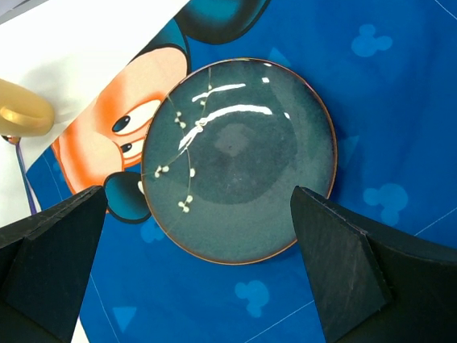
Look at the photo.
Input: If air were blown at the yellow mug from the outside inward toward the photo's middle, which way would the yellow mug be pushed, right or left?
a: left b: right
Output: b
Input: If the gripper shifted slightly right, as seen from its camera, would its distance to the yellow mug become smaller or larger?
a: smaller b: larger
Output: b
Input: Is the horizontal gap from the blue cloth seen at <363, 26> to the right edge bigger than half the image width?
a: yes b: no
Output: b
